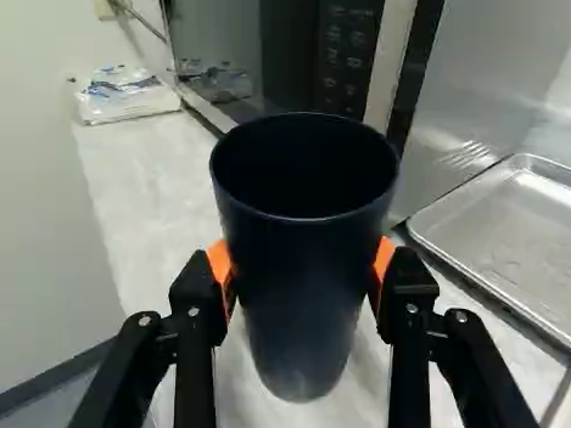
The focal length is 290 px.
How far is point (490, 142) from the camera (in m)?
0.364
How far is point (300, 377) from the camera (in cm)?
16.5
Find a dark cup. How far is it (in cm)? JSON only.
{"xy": [303, 181], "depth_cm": 16.6}
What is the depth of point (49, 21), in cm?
53.4
